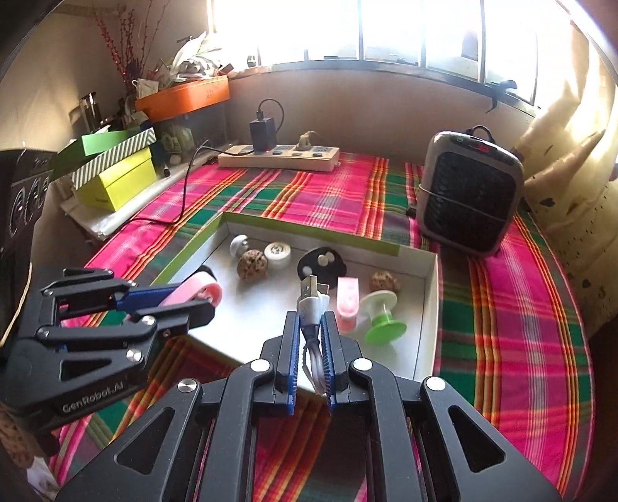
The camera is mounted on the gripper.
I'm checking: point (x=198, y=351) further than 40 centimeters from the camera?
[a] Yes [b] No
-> b
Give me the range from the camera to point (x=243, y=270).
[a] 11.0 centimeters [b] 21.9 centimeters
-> b
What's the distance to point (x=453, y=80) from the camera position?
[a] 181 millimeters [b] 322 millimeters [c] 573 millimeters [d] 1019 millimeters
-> b
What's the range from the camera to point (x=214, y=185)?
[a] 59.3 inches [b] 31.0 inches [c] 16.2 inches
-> c
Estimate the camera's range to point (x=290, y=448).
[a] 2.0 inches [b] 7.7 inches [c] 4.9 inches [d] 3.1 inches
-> c
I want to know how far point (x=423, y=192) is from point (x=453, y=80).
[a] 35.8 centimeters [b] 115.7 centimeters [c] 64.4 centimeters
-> a
